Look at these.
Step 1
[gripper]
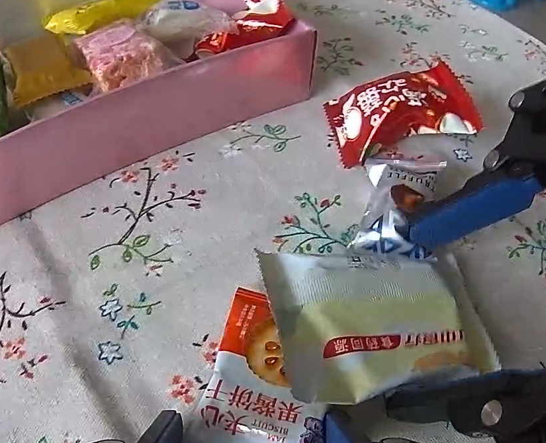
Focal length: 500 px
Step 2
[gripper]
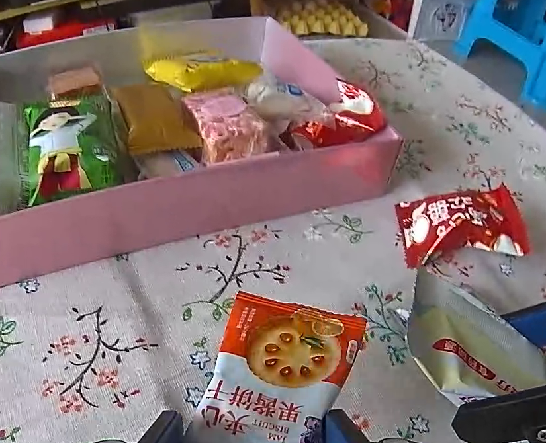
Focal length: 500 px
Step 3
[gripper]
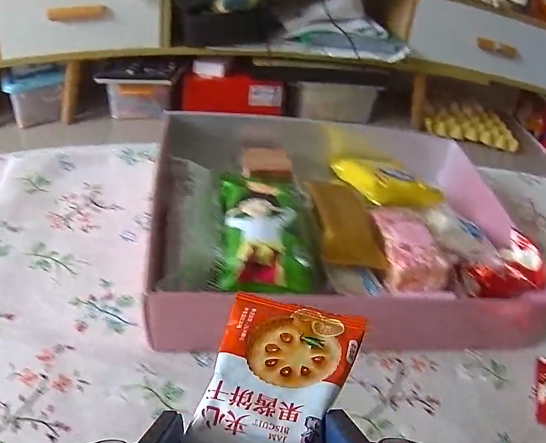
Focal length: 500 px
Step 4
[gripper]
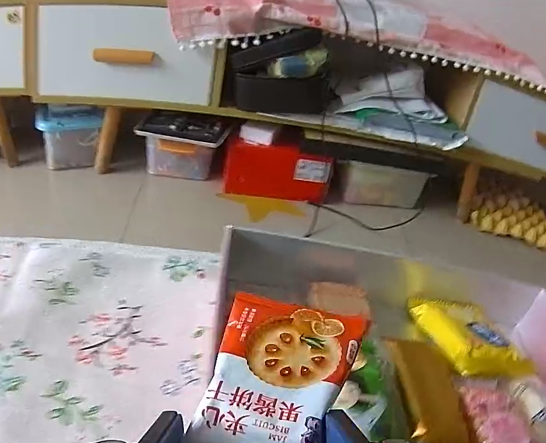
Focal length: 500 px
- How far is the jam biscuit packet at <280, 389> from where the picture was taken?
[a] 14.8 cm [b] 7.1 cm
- a
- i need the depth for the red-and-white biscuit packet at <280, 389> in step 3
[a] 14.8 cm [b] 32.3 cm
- a
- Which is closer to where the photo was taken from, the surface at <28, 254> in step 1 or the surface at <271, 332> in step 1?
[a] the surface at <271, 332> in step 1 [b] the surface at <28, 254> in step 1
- a
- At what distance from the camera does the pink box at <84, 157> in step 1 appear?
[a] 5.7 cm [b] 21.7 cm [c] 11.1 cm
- b
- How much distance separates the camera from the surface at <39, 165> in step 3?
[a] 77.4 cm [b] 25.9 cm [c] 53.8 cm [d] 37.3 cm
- d
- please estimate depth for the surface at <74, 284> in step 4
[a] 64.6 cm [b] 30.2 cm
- b
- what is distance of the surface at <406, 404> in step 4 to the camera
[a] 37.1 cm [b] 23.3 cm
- b
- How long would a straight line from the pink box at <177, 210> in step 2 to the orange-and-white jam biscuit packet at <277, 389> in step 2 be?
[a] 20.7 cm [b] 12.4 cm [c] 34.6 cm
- b
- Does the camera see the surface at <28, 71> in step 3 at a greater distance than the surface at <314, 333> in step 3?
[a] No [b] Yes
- b
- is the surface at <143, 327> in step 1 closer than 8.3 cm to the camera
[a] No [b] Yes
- a
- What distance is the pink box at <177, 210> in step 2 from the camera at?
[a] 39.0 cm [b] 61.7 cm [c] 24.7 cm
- c
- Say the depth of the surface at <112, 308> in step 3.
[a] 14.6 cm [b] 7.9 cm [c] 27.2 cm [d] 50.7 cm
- c
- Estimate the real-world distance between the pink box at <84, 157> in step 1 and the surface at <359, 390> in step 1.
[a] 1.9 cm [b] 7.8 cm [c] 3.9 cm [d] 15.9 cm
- d
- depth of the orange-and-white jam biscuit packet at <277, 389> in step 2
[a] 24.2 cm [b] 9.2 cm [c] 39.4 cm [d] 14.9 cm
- d
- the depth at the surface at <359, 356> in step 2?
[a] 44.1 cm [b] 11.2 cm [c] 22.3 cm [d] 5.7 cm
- c
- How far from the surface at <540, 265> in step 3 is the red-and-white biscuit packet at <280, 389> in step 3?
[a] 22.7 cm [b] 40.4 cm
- a
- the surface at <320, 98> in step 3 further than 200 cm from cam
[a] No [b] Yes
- a
